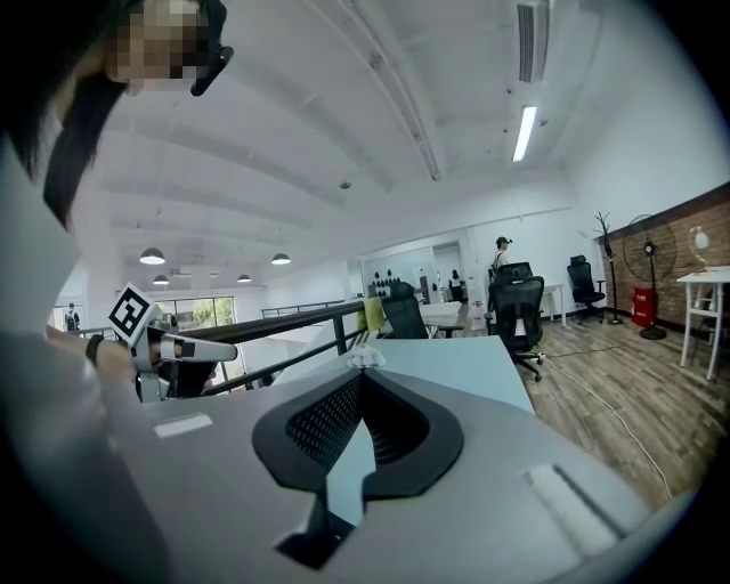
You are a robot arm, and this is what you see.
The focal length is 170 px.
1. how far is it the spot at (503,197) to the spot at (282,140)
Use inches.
162.8
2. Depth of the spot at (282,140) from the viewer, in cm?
201.9
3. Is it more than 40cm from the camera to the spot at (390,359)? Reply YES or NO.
YES.
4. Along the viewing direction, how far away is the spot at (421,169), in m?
3.140
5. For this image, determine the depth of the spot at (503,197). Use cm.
269.1
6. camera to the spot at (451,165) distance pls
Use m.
2.950
